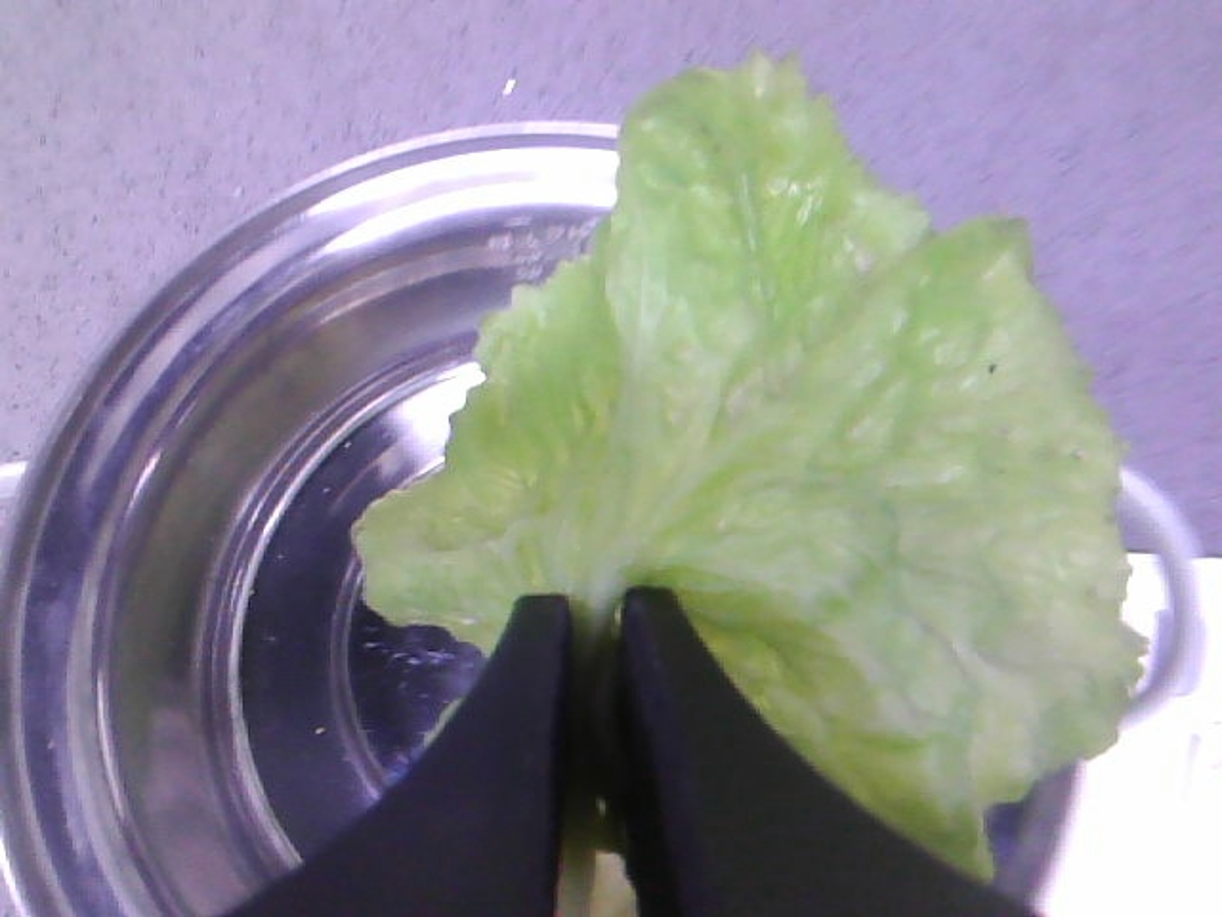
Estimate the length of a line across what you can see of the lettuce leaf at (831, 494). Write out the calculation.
Physical size ≈ 9.7 cm
Edges: (515, 292), (1131, 687)
Size in pixels = √((1131 - 515)² + (687 - 292)²) = 732 px
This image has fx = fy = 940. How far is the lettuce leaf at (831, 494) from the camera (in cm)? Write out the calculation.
Depth = focal length × physical size / size in pixels = 940 × 9.7 / 732 = 12.5 cm
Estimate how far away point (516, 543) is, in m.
0.127
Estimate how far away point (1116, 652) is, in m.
0.122
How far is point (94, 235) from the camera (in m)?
0.386
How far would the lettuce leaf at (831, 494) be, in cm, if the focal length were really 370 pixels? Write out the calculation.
Depth = focal length × physical size / size in pixels = 370 × 9.7 / 732 = 4.9 cm
